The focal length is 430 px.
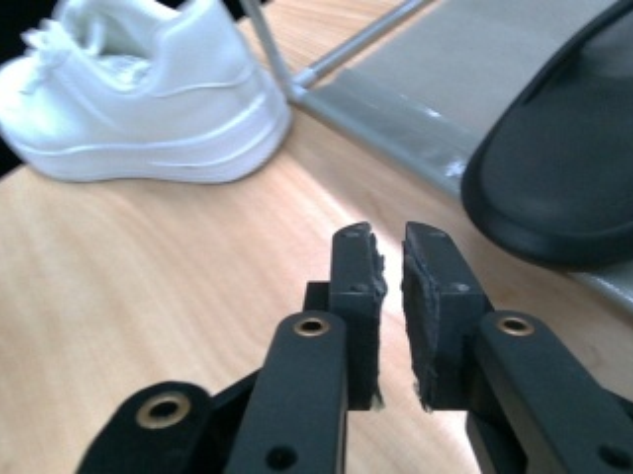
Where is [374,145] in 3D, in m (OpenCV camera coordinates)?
(0.036, -0.056, 0.260)

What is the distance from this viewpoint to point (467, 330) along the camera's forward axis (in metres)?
0.08

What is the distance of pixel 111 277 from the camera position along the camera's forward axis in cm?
27.5

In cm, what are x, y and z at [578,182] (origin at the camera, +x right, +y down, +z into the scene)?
(10.5, -2.2, 16.3)

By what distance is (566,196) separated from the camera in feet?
0.53

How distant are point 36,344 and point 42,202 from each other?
5.31 inches

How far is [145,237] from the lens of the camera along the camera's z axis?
286 millimetres

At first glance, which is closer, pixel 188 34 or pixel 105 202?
pixel 188 34

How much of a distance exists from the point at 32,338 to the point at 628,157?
324 millimetres

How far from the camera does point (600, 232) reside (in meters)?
0.15

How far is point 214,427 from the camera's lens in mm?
59

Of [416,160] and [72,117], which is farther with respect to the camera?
[72,117]

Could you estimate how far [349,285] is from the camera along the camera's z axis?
0.262ft

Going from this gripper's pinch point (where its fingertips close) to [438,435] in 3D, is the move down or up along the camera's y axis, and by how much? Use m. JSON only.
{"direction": "down", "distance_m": 0.070}

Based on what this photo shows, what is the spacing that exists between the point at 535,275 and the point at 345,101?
0.17 metres

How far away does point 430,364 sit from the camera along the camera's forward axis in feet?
0.26

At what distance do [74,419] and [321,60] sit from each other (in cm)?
28.0

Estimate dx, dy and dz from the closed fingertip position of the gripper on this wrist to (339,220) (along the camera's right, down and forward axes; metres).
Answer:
(-0.005, -0.016, 0.131)

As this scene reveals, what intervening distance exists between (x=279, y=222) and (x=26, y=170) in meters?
0.27

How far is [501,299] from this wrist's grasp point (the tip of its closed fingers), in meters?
0.10

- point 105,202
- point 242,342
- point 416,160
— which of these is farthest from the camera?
point 105,202

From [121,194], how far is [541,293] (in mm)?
284

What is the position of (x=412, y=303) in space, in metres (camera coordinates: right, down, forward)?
(0.020, 0.014, 0.088)

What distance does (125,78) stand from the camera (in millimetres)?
253

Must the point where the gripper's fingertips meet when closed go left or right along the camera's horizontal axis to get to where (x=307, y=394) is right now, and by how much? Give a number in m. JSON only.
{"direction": "left", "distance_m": 0.020}

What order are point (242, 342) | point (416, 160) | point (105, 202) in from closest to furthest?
point (242, 342) → point (416, 160) → point (105, 202)
